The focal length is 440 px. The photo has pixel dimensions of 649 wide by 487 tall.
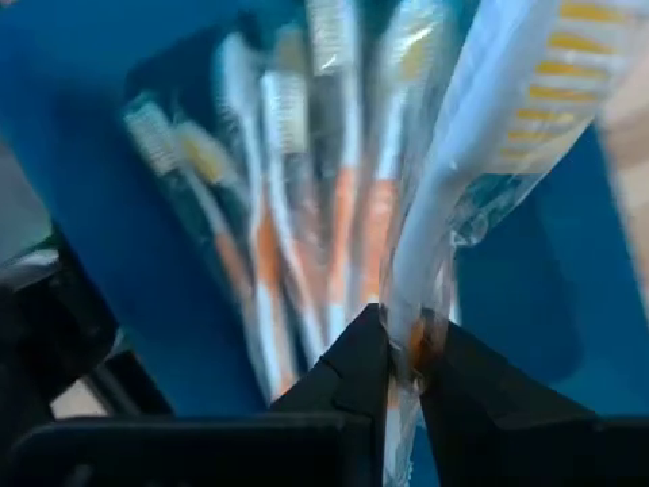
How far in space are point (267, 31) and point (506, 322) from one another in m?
0.178

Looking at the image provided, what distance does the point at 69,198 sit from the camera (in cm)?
17.8

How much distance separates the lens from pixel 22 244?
0.752 ft

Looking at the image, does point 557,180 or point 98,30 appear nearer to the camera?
point 98,30

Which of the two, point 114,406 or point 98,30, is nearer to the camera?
point 98,30

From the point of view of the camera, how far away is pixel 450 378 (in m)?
0.072

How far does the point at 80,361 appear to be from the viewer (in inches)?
7.40

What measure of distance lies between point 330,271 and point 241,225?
0.046 metres

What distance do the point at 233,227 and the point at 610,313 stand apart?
0.615 feet

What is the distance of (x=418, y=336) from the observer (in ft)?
0.305

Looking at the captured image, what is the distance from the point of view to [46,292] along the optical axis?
0.178 meters

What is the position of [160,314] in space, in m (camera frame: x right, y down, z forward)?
(-0.074, 0.032, 0.204)

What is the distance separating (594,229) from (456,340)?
0.517 feet

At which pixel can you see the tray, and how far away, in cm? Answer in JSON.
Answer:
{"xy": [330, 230], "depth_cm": 18.5}

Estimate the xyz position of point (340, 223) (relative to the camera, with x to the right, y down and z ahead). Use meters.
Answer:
(0.007, -0.008, 0.182)

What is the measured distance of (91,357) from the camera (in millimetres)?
200

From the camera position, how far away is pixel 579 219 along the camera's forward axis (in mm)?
200

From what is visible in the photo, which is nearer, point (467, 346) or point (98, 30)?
point (467, 346)
